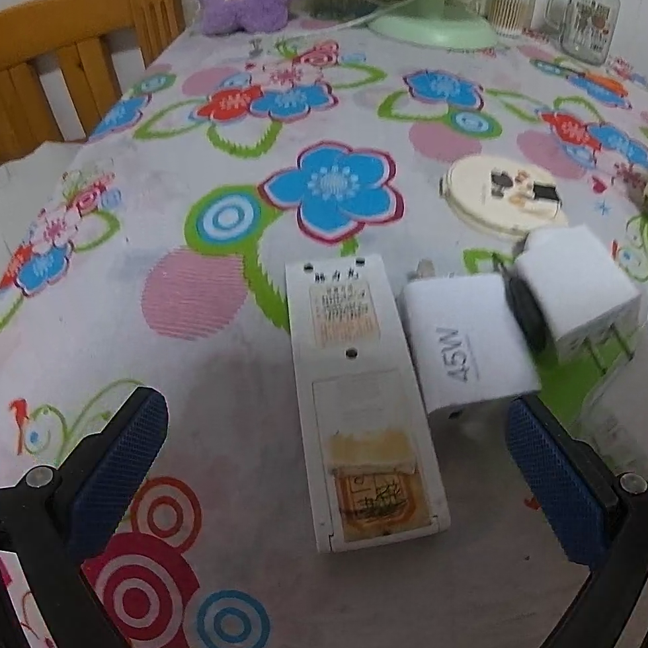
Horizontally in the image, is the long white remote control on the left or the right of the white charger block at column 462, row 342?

left

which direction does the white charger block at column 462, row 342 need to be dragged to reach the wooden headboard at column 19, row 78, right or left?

left

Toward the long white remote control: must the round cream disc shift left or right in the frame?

left

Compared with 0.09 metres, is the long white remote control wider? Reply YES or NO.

NO

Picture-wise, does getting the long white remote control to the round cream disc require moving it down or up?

up

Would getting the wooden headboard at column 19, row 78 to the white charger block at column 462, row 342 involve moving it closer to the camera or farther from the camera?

closer

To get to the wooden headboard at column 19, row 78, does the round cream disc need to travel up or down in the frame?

up

